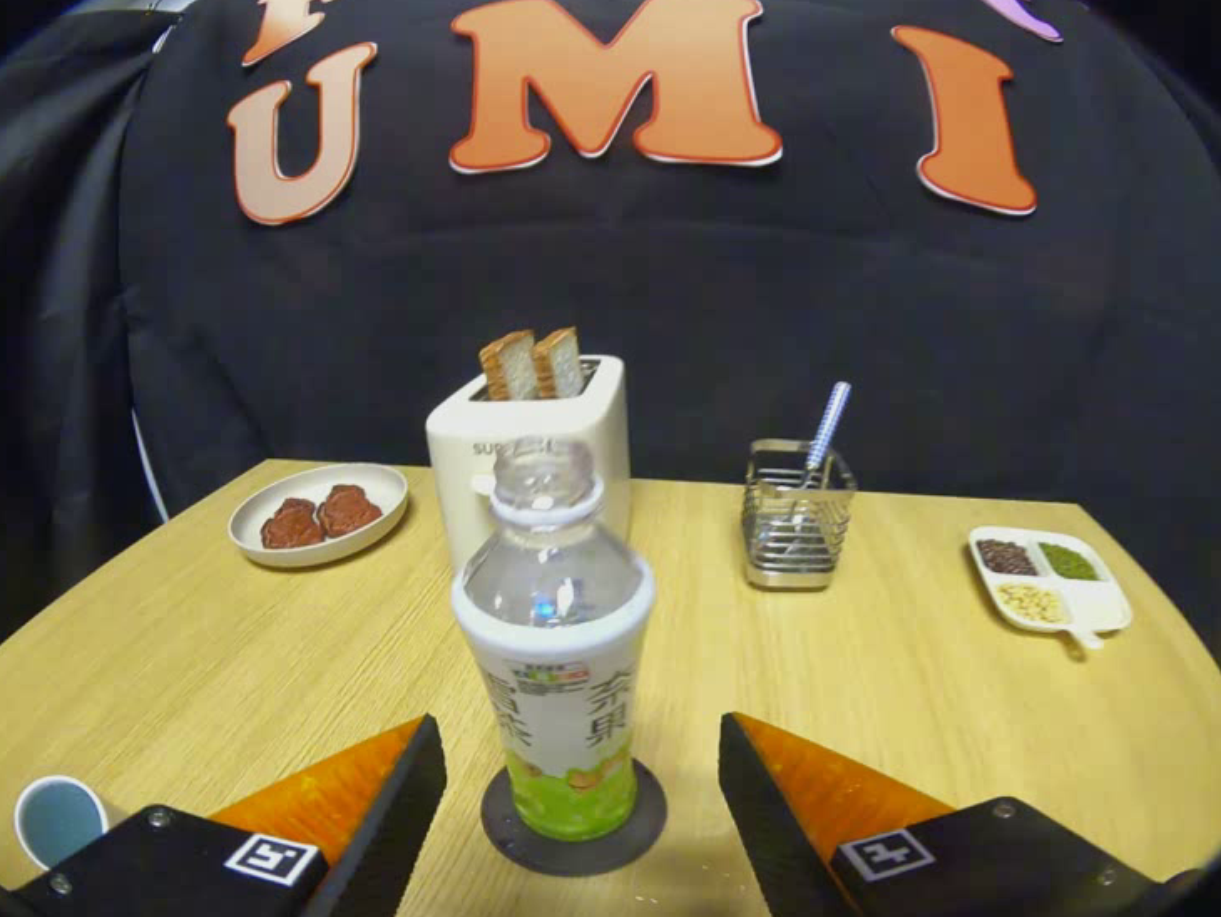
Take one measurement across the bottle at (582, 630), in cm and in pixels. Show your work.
True span ≈ 4.9 cm
Edges: (477, 664), (651, 609)
Span in the image = √((651 - 477)² + (664 - 609)²) = 182 px
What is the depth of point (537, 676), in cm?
13.6
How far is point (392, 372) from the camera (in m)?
0.65
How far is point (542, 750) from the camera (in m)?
0.16
